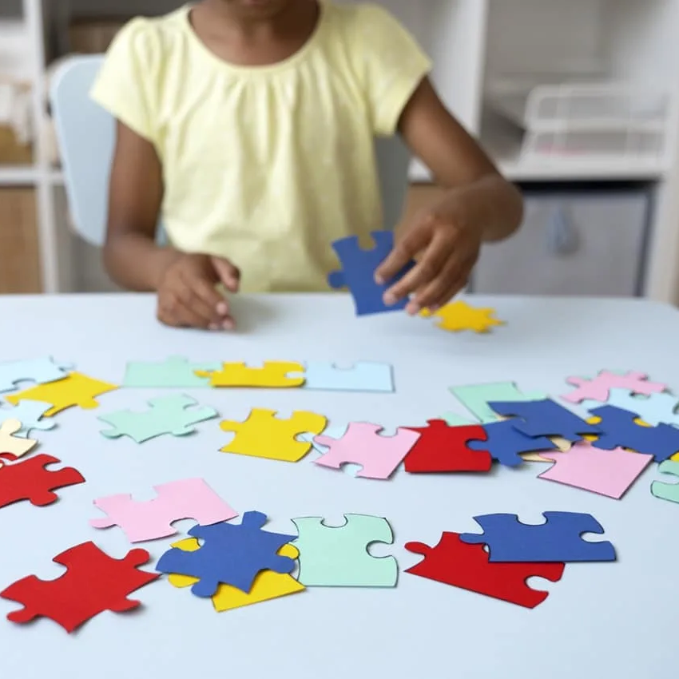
Quick check: how far is the pink puzzle piece @ x=164, y=510 from the yellow puzzle piece @ x=234, y=594?
(A) 3.7 inches
(B) 6.5 inches
(C) 11.2 inches
(A) 3.7 inches
depth from camera for the blue puzzle piece @ x=541, y=538
(A) 319.8 inches
(B) 147.9 inches
(C) 68.4 inches
(D) 31.7 inches
(D) 31.7 inches
Tell me the distance from the camera to the pink puzzle piece @ x=164, y=510.
(A) 32.9 inches
(B) 143.4 inches
(C) 15.8 inches
(D) 68.7 inches
(A) 32.9 inches
